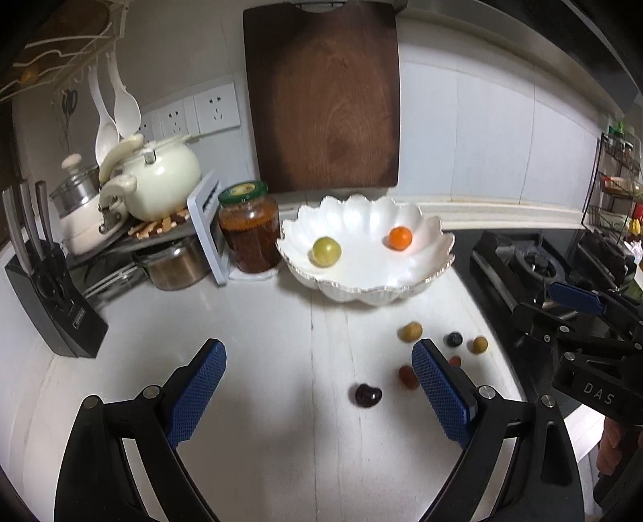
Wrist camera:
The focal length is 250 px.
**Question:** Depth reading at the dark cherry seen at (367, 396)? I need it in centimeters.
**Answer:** 22.9 centimeters

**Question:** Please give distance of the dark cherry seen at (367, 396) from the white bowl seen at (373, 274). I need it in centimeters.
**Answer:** 21.1 centimeters

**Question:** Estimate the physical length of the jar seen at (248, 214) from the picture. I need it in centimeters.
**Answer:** 15.7 centimeters

